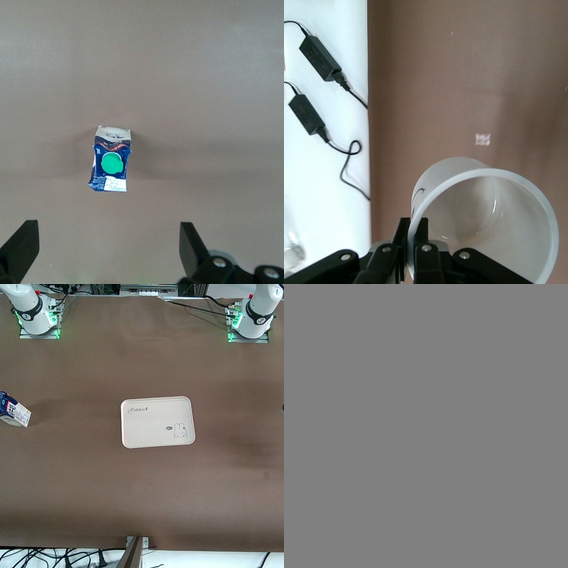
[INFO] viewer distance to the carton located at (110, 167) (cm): 38.1
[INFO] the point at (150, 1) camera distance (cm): 50.4
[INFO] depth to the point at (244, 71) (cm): 55.5
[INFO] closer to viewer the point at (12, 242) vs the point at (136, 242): point at (12, 242)
